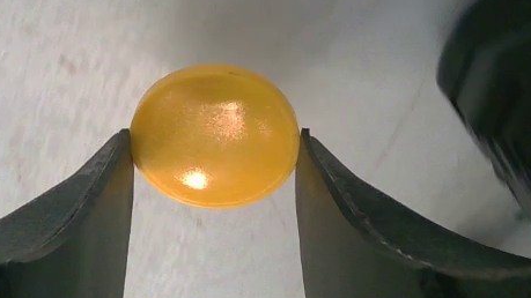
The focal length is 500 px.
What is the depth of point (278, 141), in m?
0.143
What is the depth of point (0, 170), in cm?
19.8
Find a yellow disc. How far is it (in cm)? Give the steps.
Position in the image: (215, 128)
Edge pixels: (132, 136), (297, 136)
Size in the image = 297 − 132 = 165 px
Real size ≈ 4.8 cm
Depth = focal length × real size / size in the image = 500 × 4.8 / 165 = 14.5 cm
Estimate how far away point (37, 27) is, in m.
0.167
